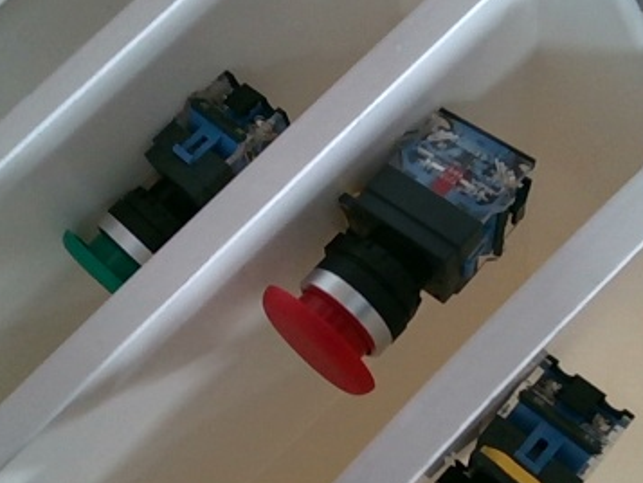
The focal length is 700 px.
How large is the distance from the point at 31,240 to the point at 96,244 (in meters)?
0.019

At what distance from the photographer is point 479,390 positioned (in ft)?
0.471

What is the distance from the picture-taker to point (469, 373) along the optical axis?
0.145 metres

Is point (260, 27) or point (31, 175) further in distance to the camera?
point (260, 27)

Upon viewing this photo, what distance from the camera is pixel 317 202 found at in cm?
18.1

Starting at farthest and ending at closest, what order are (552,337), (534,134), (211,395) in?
(534,134)
(211,395)
(552,337)

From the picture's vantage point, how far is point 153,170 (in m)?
0.231

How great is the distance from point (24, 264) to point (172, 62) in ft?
0.256

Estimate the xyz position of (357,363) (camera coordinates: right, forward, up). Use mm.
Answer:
(9, 181, -32)

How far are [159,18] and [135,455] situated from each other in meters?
0.124

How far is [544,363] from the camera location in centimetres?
20.2

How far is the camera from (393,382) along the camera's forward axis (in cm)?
25.8

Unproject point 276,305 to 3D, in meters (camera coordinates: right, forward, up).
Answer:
(-0.012, 0.183, -0.017)

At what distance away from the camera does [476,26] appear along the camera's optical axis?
7.00 inches

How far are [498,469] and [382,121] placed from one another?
97mm

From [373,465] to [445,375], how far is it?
0.024m

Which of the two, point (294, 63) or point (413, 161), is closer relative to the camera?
point (413, 161)

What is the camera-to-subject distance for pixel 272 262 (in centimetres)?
18.3

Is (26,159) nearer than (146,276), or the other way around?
(146,276)

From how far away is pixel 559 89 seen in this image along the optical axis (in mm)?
217

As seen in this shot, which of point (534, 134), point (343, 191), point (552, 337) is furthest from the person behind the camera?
point (534, 134)

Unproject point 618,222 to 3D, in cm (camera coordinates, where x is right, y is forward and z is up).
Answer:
(6.4, 15.1, 0.4)

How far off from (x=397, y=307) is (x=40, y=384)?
0.295 feet
